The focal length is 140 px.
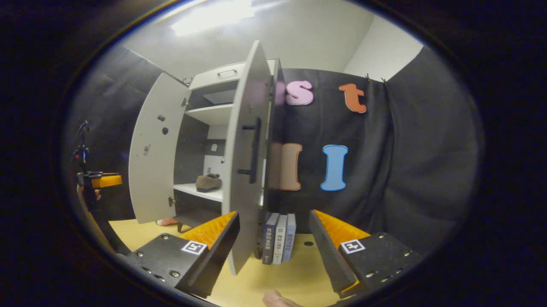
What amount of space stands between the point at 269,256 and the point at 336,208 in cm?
54.4

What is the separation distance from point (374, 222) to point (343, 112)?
36.81 inches

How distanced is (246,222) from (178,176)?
532mm

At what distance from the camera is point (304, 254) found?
54.8 centimetres

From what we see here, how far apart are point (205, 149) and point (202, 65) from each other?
68.46 inches

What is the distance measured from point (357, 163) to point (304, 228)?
598 millimetres

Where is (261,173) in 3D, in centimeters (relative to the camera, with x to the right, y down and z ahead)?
(-4.4, 6.5, 47.0)

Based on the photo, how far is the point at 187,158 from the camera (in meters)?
0.680

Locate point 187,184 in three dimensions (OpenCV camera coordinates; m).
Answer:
(-0.487, 0.179, 0.645)

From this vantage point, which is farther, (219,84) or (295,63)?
(295,63)

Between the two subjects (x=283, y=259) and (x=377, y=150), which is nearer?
(x=283, y=259)

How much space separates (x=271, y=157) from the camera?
0.507 meters

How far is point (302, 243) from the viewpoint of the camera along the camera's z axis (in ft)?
2.221

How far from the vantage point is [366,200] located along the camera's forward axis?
0.720m

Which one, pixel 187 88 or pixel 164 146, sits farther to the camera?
pixel 187 88

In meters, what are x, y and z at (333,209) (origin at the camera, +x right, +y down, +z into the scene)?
(0.382, 0.390, 0.764)

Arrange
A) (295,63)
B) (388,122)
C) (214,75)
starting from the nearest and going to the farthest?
(214,75) → (388,122) → (295,63)

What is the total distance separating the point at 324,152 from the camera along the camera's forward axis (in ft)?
2.556

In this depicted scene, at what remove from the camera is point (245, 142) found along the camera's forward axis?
29.5cm

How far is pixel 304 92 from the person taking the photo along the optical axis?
0.809 metres

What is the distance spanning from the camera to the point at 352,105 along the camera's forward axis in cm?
74.5

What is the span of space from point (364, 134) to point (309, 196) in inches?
22.66

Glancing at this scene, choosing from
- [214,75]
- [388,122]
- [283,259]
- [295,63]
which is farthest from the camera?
[295,63]
